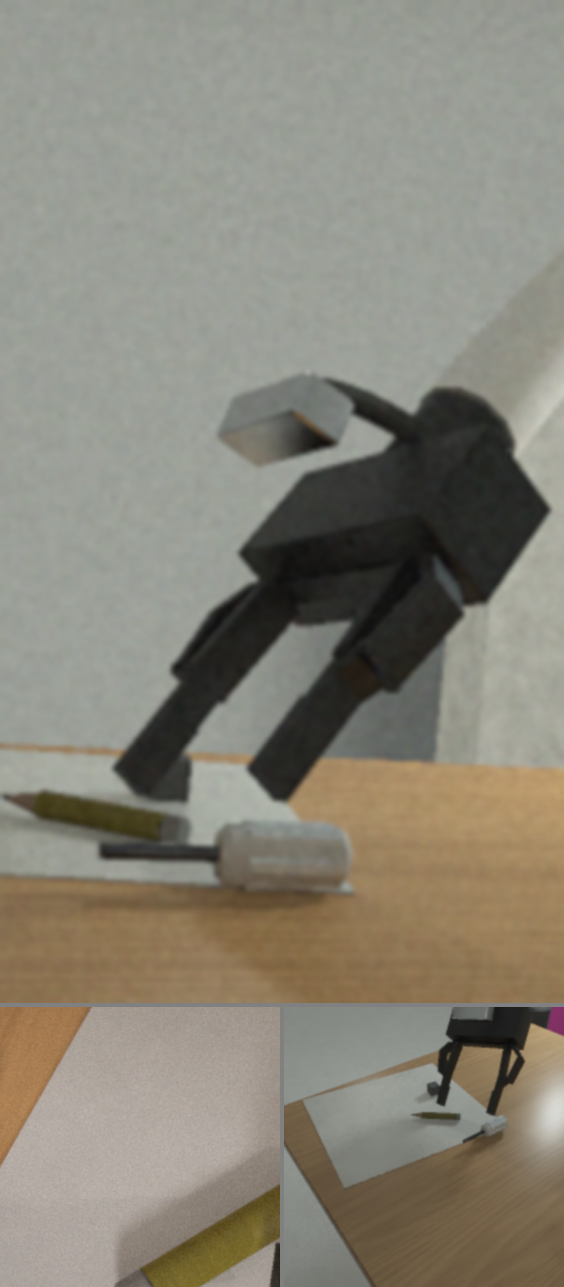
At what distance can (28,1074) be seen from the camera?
21.0cm

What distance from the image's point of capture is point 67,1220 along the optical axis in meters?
0.18

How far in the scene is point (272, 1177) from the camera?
7.38 inches

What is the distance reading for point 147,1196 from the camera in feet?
0.61
